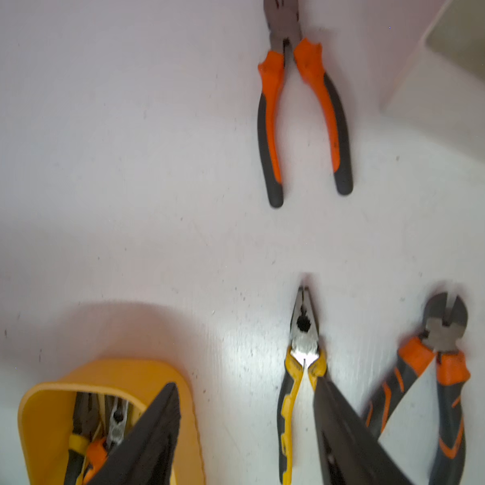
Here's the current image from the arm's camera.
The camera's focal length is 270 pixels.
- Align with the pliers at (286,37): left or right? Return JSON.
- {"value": "right"}
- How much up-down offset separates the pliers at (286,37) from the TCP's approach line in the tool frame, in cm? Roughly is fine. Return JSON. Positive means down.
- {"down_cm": -12}
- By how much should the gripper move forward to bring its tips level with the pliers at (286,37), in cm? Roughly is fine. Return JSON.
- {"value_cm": 18}
